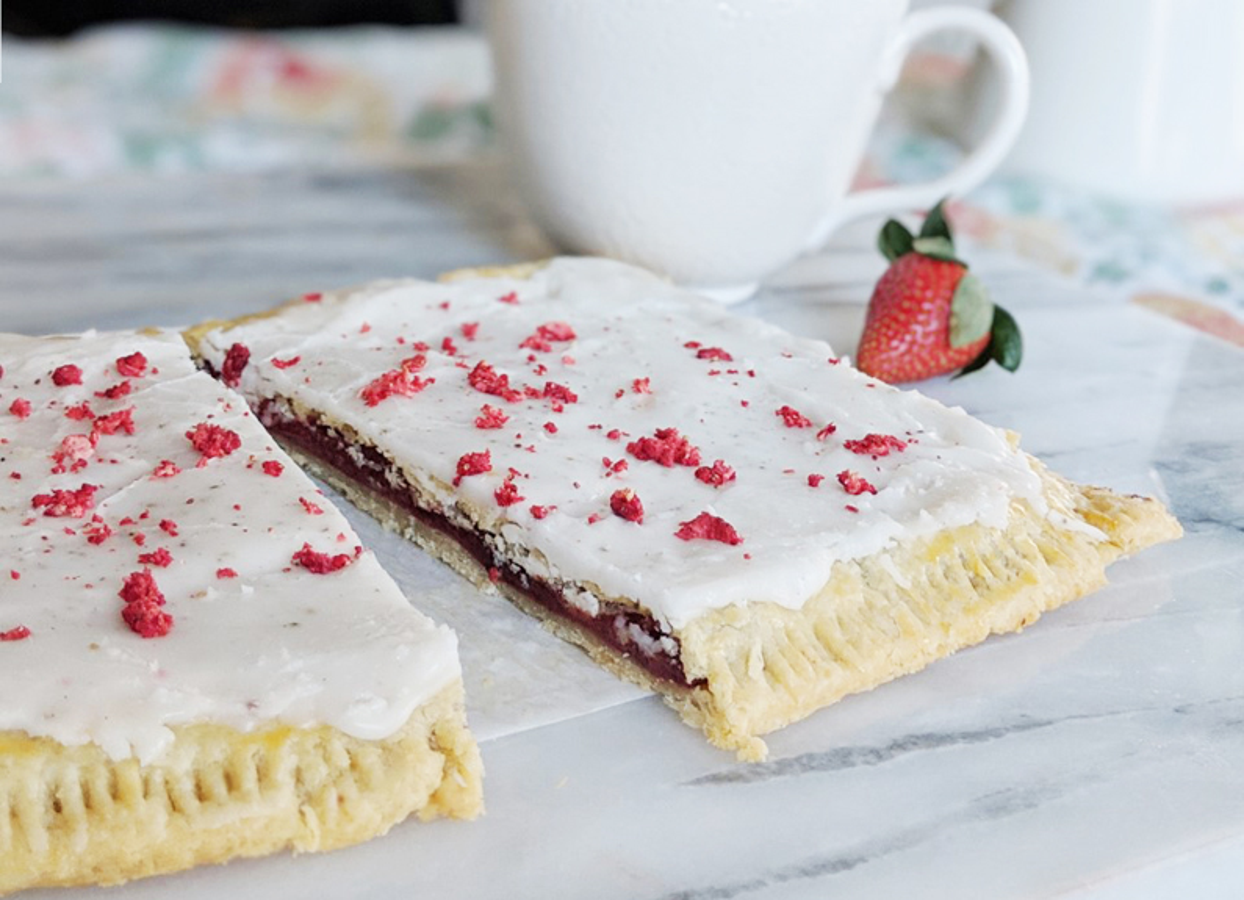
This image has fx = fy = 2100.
depth from camera for the strawberry toaster pastry @ (673, 478)
395 millimetres

Estimate depth: the fresh strawberry.
479 millimetres

Pick the farther one: the spot at pixel (617, 700) or the spot at pixel (539, 327).
the spot at pixel (539, 327)

Estimate the camera's range to the freeze-dried strawberry piece @ (665, 450).
399 millimetres

Range to the spot at pixel (1132, 550)?
402 millimetres

What's the depth of the spot at pixel (1033, 587) in this frame?
385 millimetres

